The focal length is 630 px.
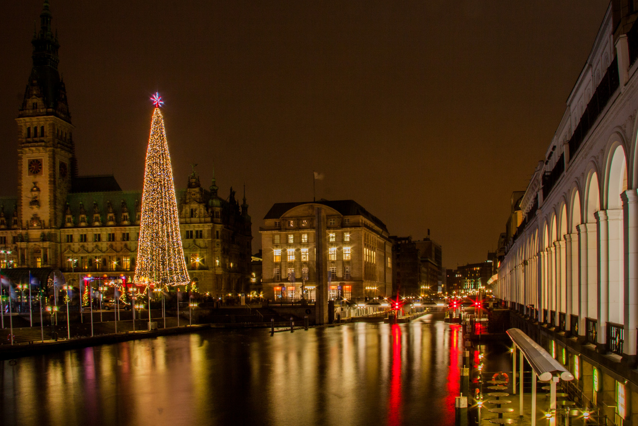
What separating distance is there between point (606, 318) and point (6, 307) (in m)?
72.0

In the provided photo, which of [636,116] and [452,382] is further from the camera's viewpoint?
[452,382]

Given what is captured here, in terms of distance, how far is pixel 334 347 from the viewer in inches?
1924

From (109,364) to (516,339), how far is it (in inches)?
1152

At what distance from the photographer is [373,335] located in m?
62.0

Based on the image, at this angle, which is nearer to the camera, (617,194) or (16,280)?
(617,194)

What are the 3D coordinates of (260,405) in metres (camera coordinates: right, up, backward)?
(-2.17, -7.16, -23.42)

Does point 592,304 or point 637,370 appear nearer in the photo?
point 637,370

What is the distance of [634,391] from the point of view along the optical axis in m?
13.2

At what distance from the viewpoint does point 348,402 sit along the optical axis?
23.7m

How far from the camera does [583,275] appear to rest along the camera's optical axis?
21.1 meters

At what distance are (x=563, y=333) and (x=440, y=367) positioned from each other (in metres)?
11.5

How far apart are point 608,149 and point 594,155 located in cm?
241

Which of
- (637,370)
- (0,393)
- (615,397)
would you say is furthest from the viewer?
(0,393)

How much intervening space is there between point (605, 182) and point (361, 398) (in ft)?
40.9

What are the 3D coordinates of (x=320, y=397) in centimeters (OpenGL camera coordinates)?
(5, -734, -2496)

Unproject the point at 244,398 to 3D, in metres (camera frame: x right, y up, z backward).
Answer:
(-2.93, -7.35, -24.85)

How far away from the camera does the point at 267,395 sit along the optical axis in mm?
25509

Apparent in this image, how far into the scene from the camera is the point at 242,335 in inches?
2600

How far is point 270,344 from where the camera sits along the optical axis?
53.3 metres

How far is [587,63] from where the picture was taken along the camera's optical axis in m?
26.6

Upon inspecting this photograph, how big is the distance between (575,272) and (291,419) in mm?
11746

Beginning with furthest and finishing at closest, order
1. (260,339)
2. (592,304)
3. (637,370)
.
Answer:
(260,339)
(592,304)
(637,370)
